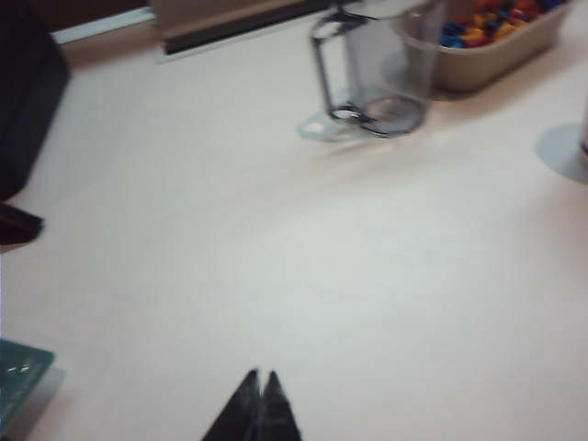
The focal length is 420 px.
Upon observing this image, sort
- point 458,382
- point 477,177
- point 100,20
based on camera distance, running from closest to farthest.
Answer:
point 458,382, point 477,177, point 100,20

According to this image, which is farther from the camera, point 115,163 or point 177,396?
point 115,163

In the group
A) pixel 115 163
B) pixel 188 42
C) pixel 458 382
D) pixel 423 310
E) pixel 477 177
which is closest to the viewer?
pixel 458 382

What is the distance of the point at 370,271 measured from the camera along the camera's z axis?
27.1cm

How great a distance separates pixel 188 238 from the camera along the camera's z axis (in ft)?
1.03

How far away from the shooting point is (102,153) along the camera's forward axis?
0.40 metres

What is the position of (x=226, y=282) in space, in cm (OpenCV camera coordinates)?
(-5.1, 4.1, 28.1)

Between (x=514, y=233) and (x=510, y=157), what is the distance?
78 mm

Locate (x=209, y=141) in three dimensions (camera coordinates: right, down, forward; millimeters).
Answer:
(-88, -76, 394)

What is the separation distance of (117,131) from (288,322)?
0.29m

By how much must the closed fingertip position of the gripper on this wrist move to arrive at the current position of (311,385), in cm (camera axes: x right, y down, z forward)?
(1.5, 5.1, 13.2)

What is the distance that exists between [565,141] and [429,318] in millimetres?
195

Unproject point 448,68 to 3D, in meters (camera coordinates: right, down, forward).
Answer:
(0.127, -0.133, 0.364)

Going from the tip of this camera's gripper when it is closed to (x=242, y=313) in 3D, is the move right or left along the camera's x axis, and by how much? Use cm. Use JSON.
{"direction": "left", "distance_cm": 2.8}

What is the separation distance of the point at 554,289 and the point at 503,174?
0.333ft

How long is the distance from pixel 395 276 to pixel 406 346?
0.05 m

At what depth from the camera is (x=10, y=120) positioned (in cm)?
37.6

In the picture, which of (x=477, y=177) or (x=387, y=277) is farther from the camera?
(x=477, y=177)

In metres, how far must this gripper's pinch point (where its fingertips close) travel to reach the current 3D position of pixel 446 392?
0.15

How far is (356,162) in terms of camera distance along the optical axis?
0.34 metres

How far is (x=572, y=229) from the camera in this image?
10.64 inches

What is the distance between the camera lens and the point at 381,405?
21.5 cm

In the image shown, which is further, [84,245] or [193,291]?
[84,245]

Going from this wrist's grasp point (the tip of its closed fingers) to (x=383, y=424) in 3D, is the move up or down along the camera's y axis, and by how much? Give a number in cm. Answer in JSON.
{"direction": "down", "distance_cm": 6.3}

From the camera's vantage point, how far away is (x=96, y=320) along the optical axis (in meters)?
0.28

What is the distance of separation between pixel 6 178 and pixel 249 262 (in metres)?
0.24

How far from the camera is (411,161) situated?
336mm
